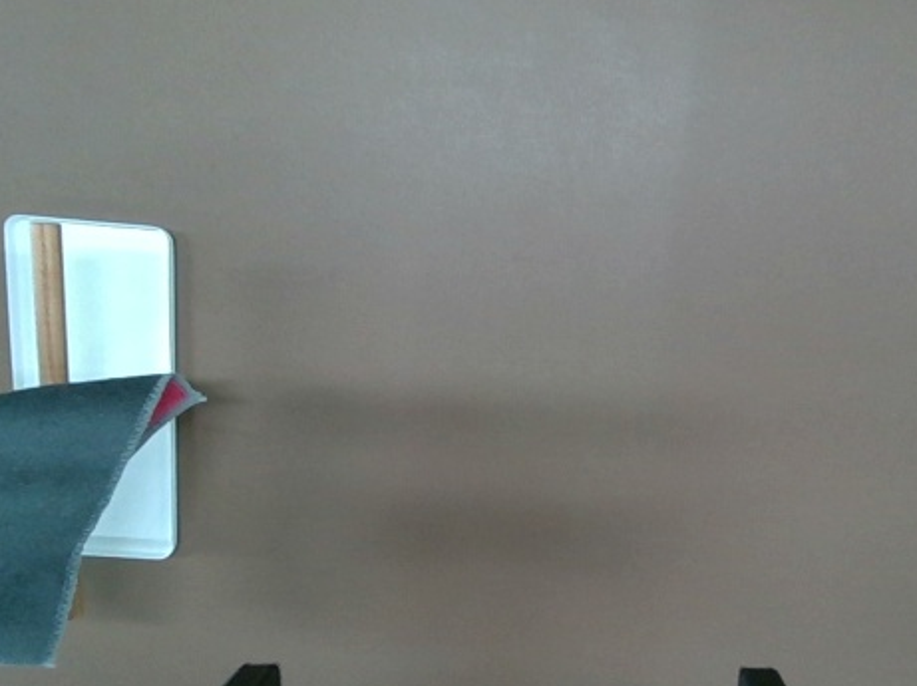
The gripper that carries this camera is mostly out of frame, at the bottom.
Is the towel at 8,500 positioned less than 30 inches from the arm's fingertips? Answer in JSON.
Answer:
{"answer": true}
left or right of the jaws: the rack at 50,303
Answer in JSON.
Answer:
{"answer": "left"}
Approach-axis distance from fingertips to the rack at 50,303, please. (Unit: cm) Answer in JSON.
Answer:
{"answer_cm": 27.2}
